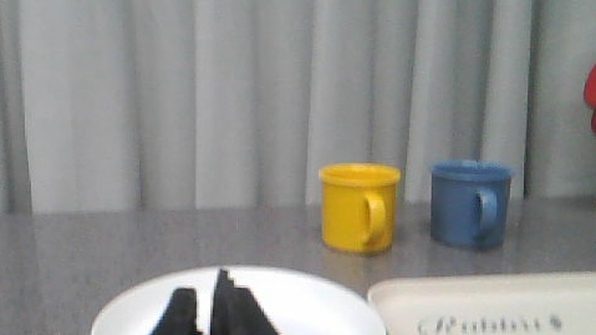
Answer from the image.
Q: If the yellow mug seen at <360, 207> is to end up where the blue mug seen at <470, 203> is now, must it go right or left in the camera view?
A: right
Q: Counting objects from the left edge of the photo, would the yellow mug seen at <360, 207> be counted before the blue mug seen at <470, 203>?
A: yes
